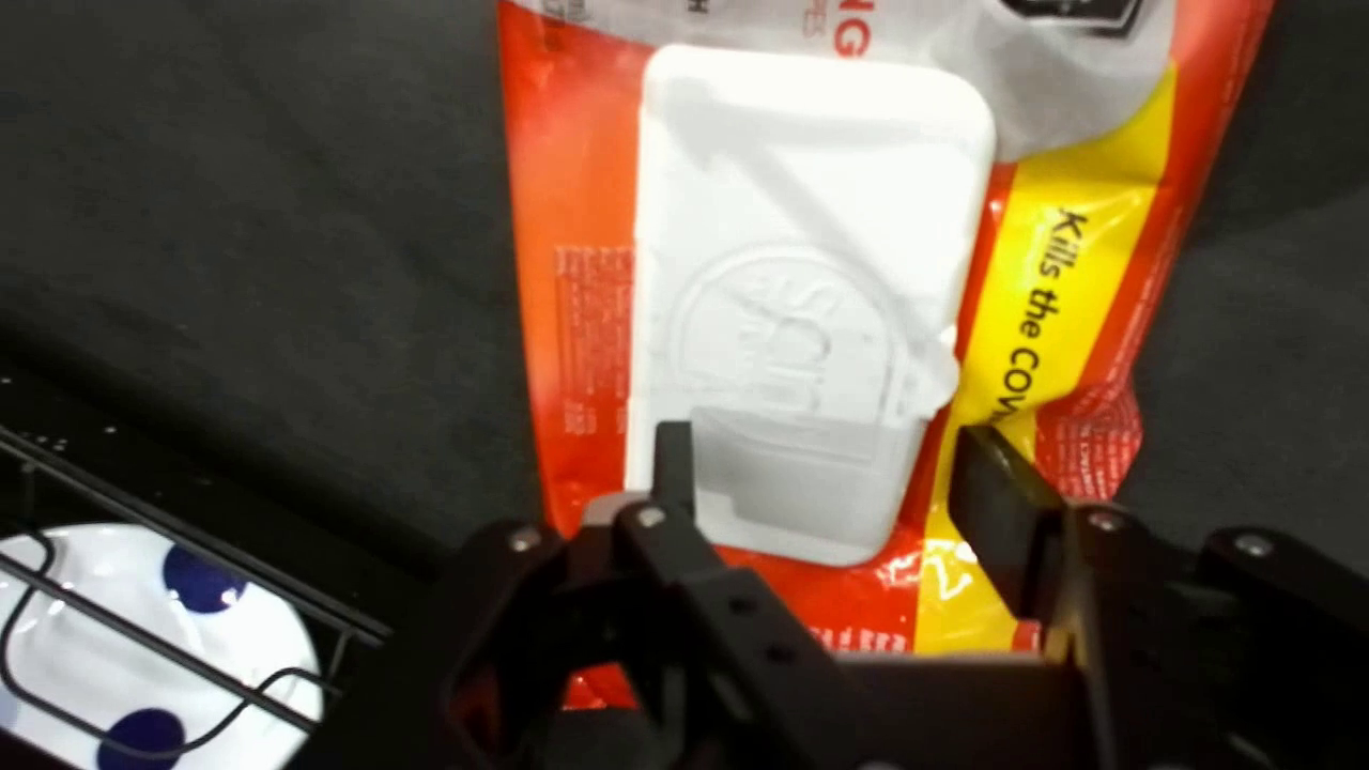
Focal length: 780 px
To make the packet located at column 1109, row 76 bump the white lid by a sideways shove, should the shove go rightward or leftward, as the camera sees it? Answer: leftward
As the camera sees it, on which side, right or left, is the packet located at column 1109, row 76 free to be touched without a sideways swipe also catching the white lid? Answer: right
